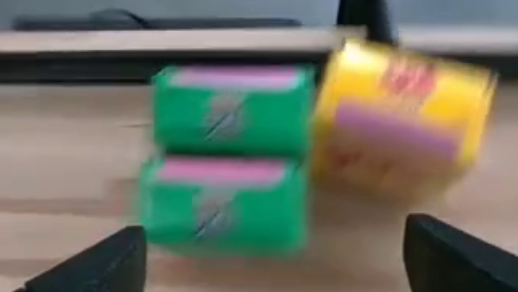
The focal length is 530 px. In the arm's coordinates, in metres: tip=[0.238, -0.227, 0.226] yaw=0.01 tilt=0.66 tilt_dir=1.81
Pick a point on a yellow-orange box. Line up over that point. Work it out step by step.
Yellow-orange box: at (404, 115)
Where the gripper would land: (307, 280)
Gap right in the picture ≈ 0.048 m
Gap up in the picture ≈ 0.067 m
Picture right, in the arm's axes = (cos(yaw), sin(yaw)) = (cos(0.01), sin(0.01)) = (1.000, 0.010)
Picture up, in the arm's axes = (-sin(yaw), cos(yaw)) = (-0.010, 1.000)
Move = gap right × picture right + gap up × picture up = 0.048 × (1.000, 0.010) + 0.067 × (-0.010, 1.000) = (0.047, 0.067) m
Target = tip + move = (0.238, -0.227) + (0.047, 0.067) = (0.285, -0.160) m
Length of the move = √(0.047² + 0.067²) = 0.082 m
Lined up before moving (within 0.02 m)? 0.082 ≥ 0.02, so no
